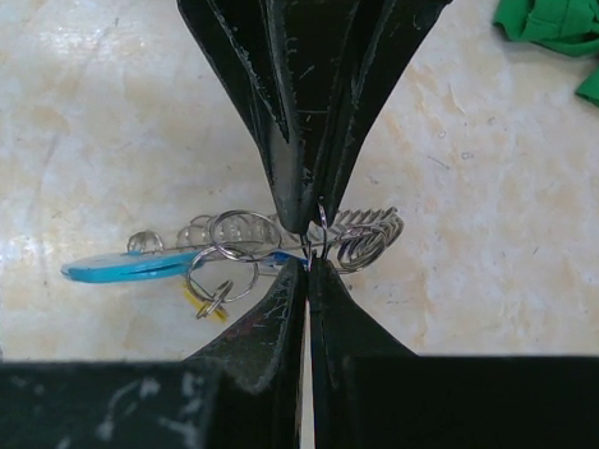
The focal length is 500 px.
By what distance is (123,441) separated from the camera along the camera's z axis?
32mm

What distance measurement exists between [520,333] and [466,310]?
0.05 meters

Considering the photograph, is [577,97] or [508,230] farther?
[577,97]

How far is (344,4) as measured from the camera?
0.09 meters

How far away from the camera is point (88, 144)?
0.982 ft

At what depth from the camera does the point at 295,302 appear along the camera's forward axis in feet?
0.35

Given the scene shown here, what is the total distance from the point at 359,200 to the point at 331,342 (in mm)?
261

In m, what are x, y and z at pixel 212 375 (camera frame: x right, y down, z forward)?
(-0.006, 0.010, 0.034)

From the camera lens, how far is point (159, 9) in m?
0.32

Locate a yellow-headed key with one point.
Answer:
[199, 296]

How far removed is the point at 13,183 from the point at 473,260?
0.30 metres

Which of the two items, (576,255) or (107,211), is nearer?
(107,211)

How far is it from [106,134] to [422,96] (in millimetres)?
219

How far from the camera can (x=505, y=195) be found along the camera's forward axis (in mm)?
374

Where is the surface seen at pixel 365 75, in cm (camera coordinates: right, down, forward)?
(1.5, -3.3, 10.8)

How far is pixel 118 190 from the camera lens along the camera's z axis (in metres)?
0.30

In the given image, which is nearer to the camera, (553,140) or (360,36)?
(360,36)

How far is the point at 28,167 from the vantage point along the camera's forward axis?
0.950ft
